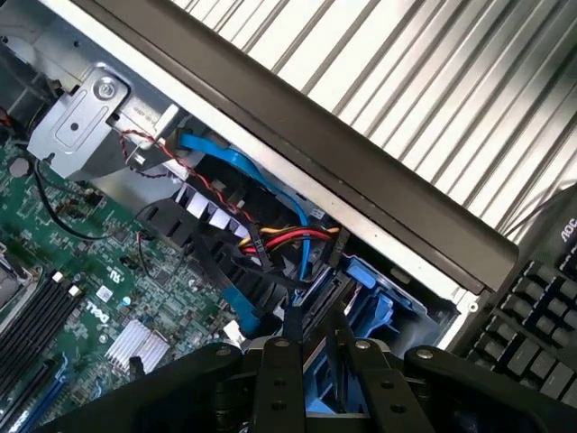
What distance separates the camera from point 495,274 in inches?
7.14

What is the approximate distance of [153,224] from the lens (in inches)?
10.60

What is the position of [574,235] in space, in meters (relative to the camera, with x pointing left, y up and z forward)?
(-0.266, -0.014, 0.325)

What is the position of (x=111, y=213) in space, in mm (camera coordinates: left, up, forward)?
(175, 7, 349)

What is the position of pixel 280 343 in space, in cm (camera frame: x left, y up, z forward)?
(0.2, -3.9, 11.1)

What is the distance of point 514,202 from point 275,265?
30.9cm

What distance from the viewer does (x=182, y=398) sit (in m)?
0.086

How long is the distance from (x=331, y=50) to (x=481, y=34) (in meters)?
0.165

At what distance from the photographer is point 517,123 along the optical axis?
0.369 metres

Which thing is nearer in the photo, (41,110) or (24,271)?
(24,271)

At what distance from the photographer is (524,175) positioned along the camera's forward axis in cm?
36.2

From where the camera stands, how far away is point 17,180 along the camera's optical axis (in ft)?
1.165

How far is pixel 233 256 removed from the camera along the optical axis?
0.181 meters

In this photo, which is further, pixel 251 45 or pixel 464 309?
pixel 251 45

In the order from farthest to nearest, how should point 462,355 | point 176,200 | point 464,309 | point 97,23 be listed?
point 462,355
point 176,200
point 97,23
point 464,309

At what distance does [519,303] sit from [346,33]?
0.319 meters

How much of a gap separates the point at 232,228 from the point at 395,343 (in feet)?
0.452

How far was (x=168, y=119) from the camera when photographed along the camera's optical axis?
0.204 meters

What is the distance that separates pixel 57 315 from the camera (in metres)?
0.340

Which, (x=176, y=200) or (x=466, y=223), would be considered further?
(x=176, y=200)

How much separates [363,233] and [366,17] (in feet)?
0.994

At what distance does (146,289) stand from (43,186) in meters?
0.148

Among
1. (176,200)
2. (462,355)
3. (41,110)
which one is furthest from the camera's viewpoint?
(41,110)
